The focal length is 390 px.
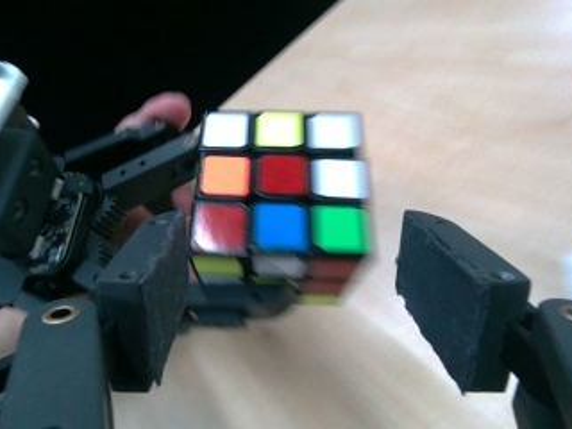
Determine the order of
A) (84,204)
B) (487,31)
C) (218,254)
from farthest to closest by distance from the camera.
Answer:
(487,31) > (84,204) > (218,254)

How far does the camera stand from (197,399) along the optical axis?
242 mm

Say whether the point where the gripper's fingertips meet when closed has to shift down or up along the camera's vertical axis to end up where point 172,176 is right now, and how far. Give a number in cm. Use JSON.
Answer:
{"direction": "up", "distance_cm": 2.4}

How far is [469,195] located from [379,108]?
0.448 ft

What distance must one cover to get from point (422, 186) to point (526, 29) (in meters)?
0.179

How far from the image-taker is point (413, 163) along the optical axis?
289 mm

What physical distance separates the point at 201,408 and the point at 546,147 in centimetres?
26.6

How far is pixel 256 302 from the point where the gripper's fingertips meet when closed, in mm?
33

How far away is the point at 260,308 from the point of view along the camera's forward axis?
0.134 metres

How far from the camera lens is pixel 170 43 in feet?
2.828

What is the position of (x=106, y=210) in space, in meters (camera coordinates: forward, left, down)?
(0.170, 0.081, -0.002)

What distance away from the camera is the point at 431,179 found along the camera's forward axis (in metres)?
0.272

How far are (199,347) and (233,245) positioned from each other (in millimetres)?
177

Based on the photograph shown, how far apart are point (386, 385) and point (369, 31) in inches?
15.91

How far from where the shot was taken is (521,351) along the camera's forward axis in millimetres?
67

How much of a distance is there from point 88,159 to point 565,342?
184 millimetres

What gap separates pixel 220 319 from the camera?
13.9 cm

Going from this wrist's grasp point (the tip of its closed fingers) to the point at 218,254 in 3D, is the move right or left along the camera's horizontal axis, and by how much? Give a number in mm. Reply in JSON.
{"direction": "left", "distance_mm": 22}

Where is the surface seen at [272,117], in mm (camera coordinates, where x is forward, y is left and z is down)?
(144, 5, -36)

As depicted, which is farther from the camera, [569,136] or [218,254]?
[569,136]

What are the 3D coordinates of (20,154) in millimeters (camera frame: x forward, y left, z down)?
(138, 99, -22)

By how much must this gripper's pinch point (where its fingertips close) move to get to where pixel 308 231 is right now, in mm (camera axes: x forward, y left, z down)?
(10, -5, -1)

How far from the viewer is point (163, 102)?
0.188 m

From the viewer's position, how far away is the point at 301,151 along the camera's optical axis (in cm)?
13.7

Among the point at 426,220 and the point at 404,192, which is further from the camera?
the point at 404,192

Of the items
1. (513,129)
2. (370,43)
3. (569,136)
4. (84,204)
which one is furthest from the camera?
(370,43)

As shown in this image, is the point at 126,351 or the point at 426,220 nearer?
the point at 126,351
